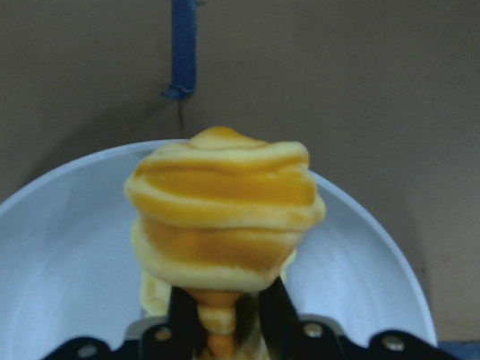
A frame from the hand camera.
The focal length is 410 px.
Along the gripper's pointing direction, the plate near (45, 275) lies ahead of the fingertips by 2.1 cm.
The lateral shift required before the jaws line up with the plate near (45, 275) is 7.7 cm to the left.
